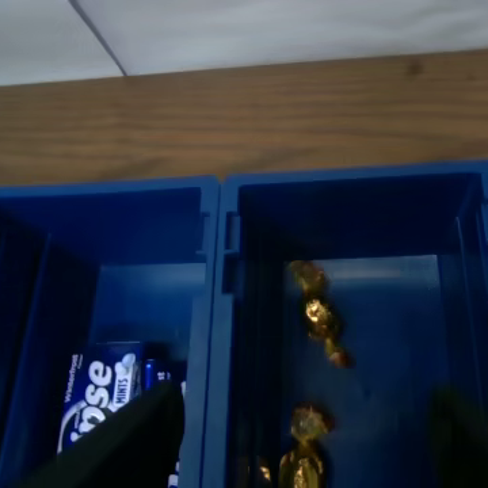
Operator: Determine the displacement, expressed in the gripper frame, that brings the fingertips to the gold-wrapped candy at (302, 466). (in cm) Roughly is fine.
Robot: left by 0 centimetres, down by 10 centimetres, forward by 5 centimetres
